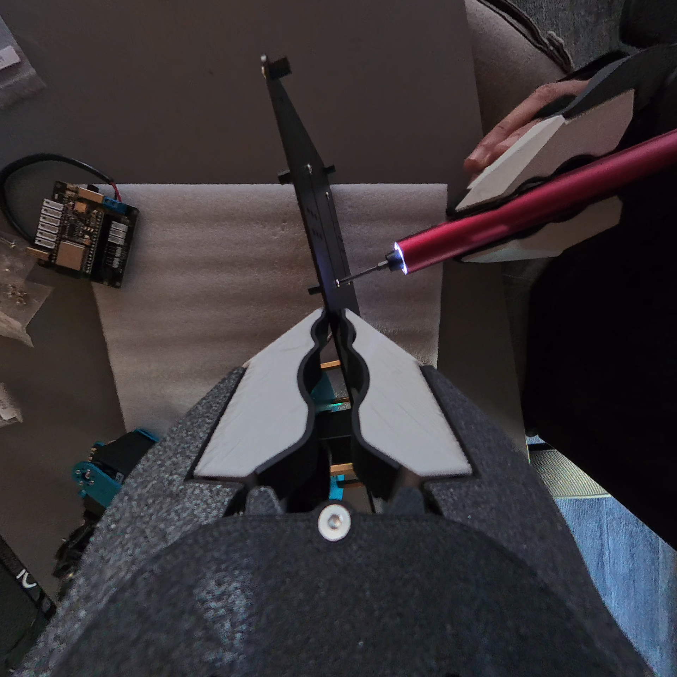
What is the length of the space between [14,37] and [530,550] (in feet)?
1.32

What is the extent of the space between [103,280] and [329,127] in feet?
0.74

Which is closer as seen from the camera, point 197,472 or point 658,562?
point 197,472

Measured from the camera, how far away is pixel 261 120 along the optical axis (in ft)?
0.76

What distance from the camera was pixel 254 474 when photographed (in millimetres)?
63

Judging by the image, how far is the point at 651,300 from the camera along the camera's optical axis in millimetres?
256

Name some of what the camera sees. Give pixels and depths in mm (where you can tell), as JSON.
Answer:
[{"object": "screw", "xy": [337, 282]}, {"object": "white foam sheet", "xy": [219, 256], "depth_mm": 250}, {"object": "circuit board", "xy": [82, 242], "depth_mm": 220}, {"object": "black plate", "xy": [318, 219]}, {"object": "black cable", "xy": [0, 191]}]

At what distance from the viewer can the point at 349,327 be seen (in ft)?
0.40

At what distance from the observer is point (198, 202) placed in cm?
23.9

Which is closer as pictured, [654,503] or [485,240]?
[485,240]

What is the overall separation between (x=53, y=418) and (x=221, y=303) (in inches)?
7.94

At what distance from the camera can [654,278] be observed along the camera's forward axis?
253 millimetres

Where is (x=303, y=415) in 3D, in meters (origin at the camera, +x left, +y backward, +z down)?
(0.009, -0.077, 0.021)

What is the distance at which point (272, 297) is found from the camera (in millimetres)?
261

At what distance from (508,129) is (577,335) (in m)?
0.26

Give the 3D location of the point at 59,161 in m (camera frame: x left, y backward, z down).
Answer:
(0.221, -0.225, -0.140)

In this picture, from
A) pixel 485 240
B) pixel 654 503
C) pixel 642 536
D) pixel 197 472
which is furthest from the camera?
pixel 642 536

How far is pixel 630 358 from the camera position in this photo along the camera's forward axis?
274 millimetres
